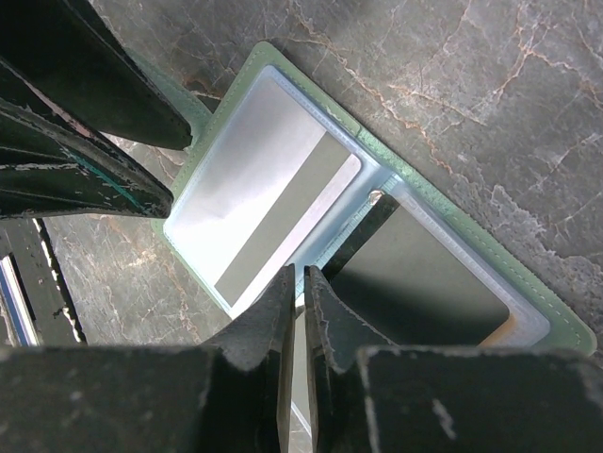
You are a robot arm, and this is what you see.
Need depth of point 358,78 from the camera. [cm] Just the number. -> 15.1
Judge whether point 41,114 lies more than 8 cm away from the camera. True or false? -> True.
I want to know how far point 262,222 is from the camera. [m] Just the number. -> 0.166
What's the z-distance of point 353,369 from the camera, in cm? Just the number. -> 3.3
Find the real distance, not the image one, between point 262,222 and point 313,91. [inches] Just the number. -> 2.2
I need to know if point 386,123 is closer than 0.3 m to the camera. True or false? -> True.
